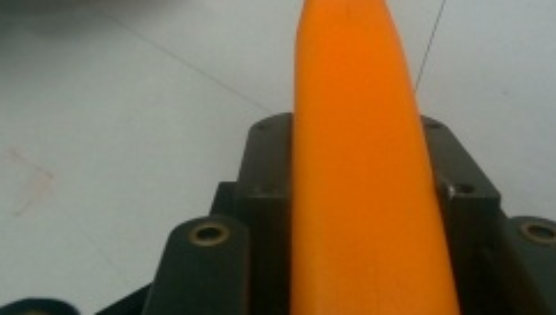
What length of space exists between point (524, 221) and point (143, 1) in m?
0.287

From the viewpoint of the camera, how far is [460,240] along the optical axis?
78mm

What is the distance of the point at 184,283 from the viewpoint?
0.063m

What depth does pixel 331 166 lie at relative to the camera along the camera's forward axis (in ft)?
0.265

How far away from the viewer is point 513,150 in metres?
0.182

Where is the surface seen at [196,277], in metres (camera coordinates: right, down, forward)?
(-0.010, 0.015, 0.064)

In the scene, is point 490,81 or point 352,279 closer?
point 352,279

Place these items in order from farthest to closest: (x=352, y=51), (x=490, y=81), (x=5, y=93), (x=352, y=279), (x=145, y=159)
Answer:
(x=5, y=93) → (x=145, y=159) → (x=490, y=81) → (x=352, y=51) → (x=352, y=279)

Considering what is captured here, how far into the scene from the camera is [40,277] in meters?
0.211

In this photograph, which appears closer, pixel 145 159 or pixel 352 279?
pixel 352 279

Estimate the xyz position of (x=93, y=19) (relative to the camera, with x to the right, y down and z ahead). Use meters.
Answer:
(-0.116, -0.087, 0.313)

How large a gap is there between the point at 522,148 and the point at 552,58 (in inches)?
1.88

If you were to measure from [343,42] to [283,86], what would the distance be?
140 millimetres

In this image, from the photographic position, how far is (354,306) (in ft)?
0.219

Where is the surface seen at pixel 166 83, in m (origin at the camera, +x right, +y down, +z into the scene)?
(-0.057, -0.038, 0.258)

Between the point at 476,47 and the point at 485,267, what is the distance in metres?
0.166

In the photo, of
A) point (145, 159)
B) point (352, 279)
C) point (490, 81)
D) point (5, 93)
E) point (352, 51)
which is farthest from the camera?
point (5, 93)

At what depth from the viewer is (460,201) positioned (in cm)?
7.6

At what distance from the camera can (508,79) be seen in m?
0.200

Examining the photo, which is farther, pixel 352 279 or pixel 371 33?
pixel 371 33

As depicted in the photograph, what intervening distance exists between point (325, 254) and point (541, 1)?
205mm

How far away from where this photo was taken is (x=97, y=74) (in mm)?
280
